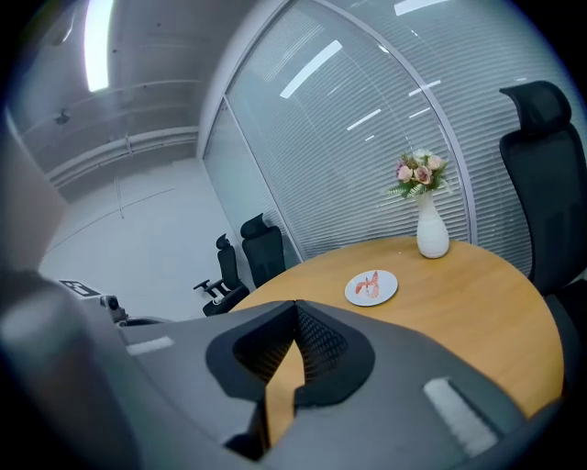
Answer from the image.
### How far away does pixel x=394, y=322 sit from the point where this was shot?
9 inches.

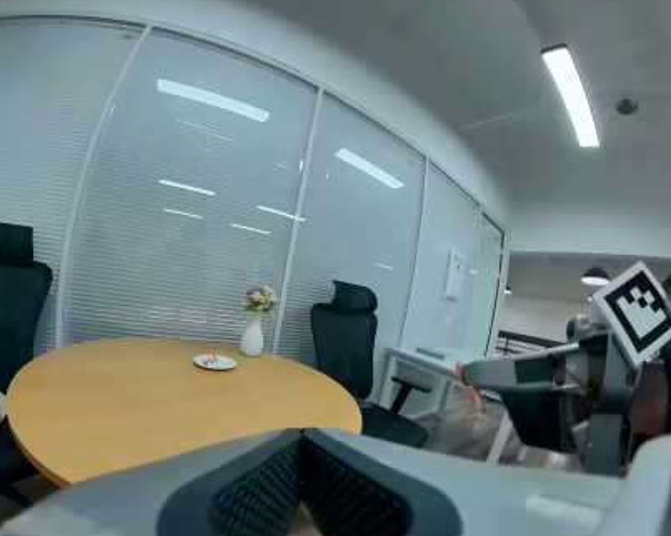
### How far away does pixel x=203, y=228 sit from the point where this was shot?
44 inches.

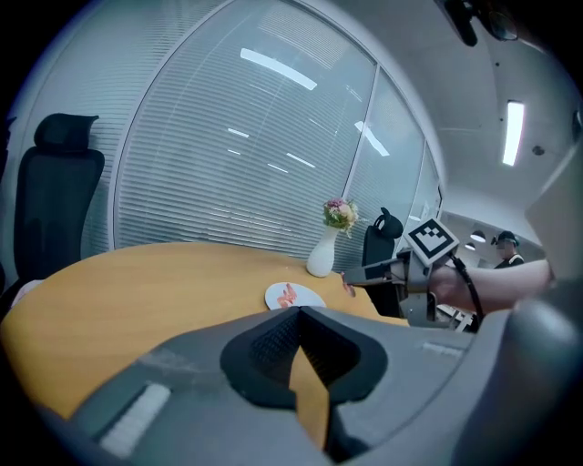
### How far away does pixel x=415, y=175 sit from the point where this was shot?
44 inches.

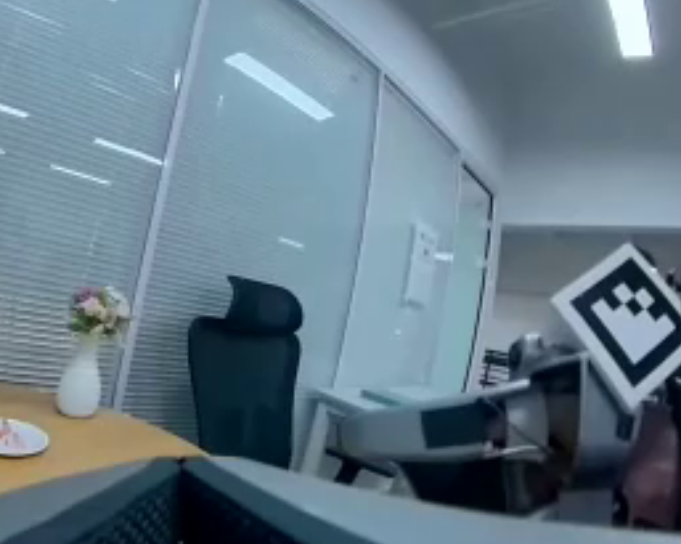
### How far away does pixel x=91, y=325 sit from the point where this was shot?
28 inches.

